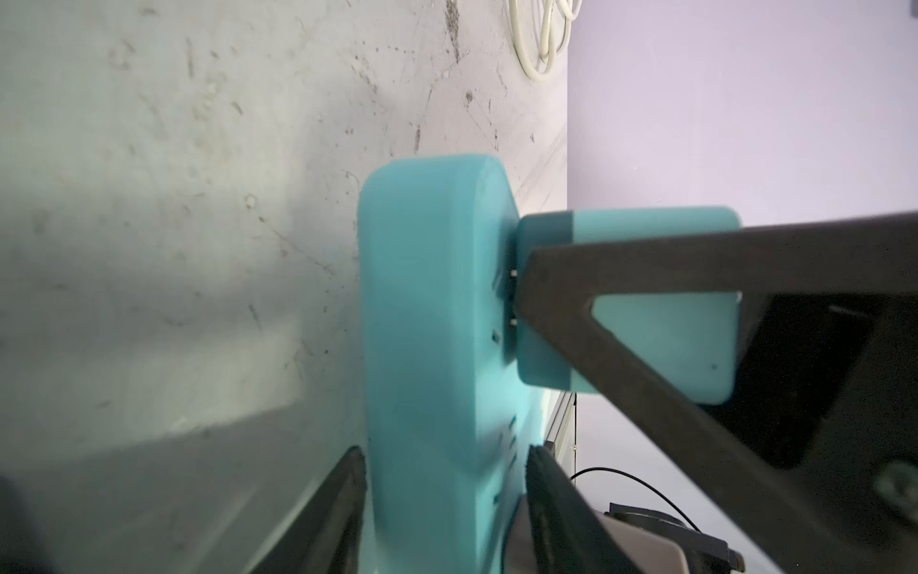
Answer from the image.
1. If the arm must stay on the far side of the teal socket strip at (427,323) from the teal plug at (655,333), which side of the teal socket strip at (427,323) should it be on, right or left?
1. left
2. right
1. left
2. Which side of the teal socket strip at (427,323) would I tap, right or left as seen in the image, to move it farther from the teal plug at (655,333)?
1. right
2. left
1. right
